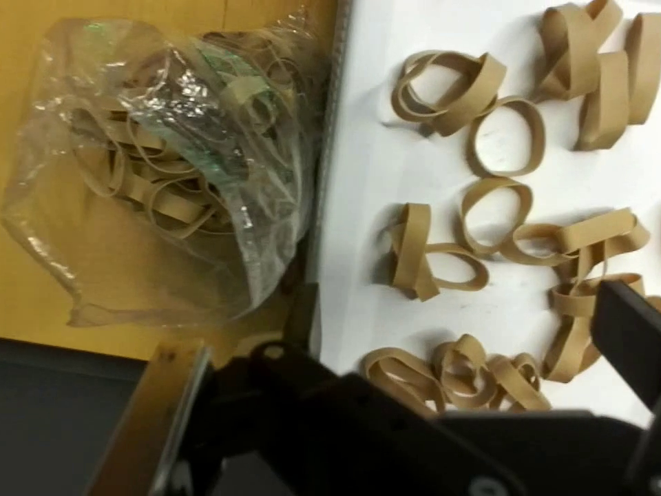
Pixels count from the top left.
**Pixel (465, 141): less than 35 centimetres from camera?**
yes

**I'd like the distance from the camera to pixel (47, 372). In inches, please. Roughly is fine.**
21 inches

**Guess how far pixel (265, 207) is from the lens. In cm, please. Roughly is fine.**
23 centimetres

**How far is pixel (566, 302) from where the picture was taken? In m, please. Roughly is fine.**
0.29 metres

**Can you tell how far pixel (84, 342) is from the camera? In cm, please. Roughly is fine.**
51 centimetres

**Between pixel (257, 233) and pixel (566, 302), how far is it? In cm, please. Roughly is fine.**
19 centimetres

